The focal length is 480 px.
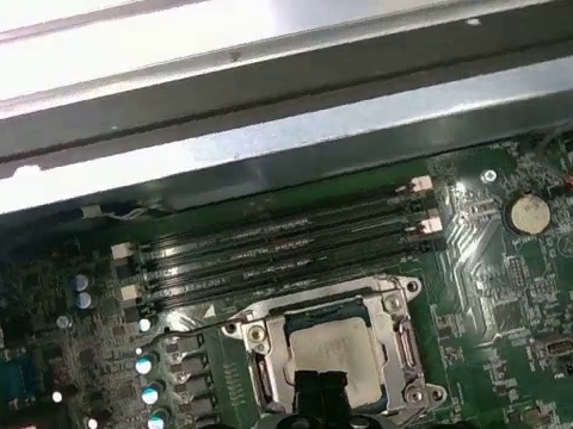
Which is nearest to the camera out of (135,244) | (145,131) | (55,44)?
(145,131)

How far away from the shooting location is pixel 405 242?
239mm

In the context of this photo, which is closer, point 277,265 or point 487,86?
point 487,86

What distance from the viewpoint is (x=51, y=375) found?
23.8 cm

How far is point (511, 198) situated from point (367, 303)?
92 mm

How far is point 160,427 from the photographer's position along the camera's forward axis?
0.23 metres

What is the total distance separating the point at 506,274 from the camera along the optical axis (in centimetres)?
24.1

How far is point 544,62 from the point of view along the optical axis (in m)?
0.10

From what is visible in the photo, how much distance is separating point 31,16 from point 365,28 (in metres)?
0.19

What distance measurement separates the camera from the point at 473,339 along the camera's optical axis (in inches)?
9.44

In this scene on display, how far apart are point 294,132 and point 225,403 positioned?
0.603 ft

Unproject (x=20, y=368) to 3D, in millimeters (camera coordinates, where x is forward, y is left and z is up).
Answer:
(233, 131, -76)

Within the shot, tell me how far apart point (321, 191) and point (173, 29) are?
13.1 centimetres

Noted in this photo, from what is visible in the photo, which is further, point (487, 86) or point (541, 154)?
point (541, 154)

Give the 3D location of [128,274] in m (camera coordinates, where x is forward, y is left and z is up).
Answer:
(0.223, 0.074, -0.028)

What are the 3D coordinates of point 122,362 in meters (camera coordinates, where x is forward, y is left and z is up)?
(0.238, 0.083, -0.075)

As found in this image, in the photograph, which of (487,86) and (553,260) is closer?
(487,86)

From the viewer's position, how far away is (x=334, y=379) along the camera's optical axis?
0.15m

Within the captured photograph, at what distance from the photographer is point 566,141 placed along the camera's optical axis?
259 millimetres

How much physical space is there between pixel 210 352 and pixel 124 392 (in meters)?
0.05

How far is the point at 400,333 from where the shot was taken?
23.3 centimetres

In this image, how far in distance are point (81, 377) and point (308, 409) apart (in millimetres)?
157

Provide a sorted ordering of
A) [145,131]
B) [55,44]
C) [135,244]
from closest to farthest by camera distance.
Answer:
[145,131] → [135,244] → [55,44]
